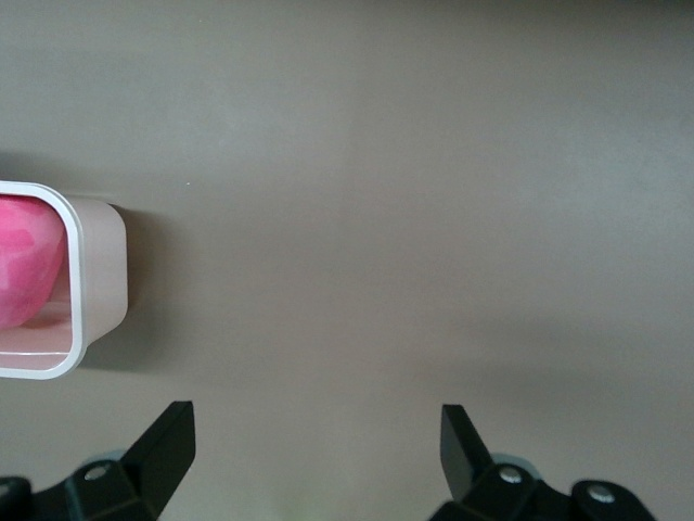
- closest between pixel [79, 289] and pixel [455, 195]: Pixel [79, 289].
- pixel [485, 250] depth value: 22.9in.
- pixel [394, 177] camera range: 22.7in.
